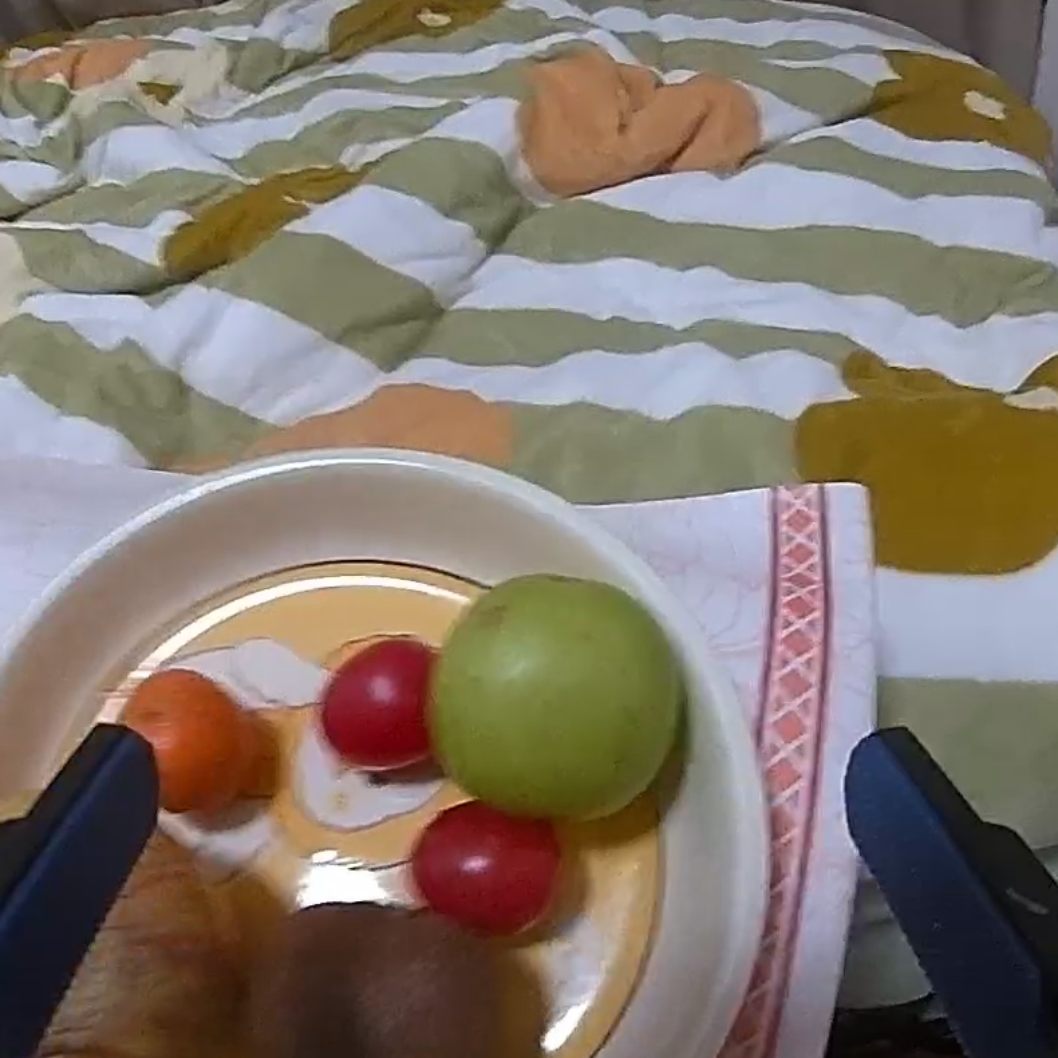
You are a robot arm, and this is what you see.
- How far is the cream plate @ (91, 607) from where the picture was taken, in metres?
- 0.210 m
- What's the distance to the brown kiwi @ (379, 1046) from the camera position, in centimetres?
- 12.2 cm
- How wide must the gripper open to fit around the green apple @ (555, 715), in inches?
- 2.0 in
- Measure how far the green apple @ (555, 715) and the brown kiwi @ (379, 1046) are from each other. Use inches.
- 2.8 in
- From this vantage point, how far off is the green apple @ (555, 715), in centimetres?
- 15.0 cm
